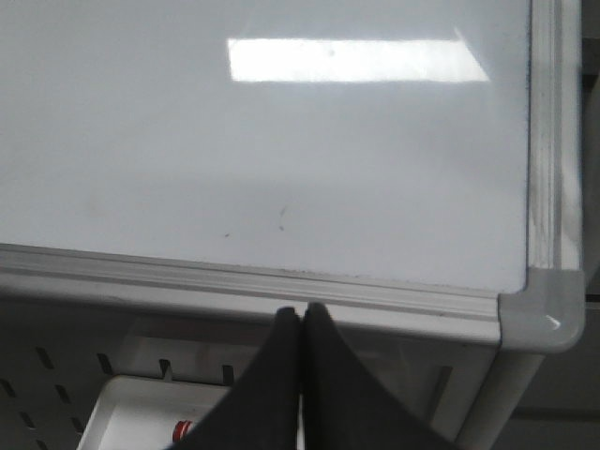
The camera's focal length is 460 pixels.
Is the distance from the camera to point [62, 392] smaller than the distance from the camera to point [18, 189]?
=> no
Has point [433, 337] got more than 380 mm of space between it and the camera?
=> no
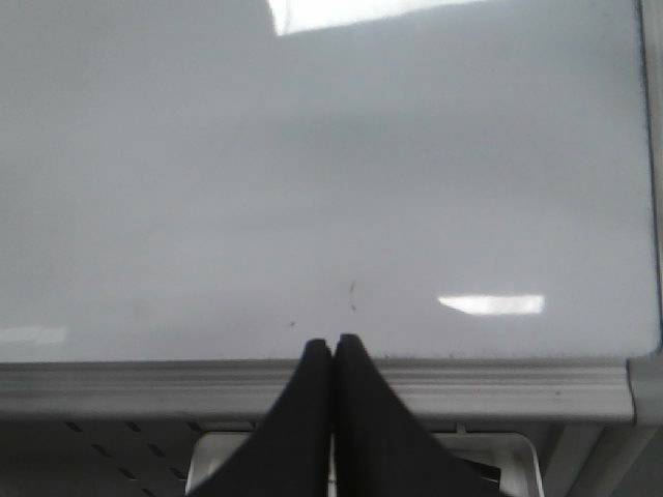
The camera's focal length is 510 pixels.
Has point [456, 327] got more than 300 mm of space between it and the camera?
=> no
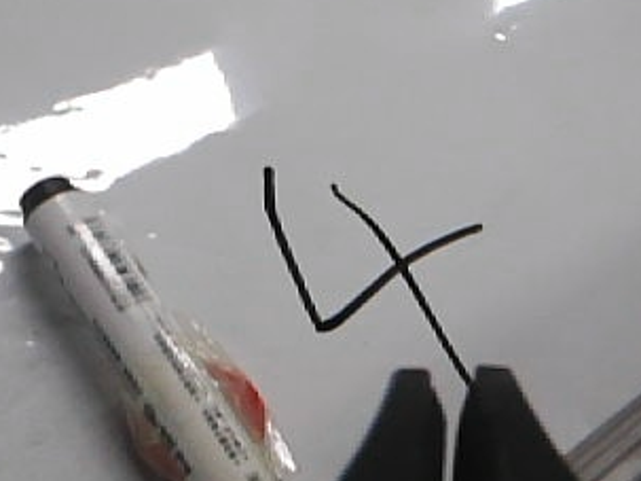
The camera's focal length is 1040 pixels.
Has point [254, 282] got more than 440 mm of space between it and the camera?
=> no
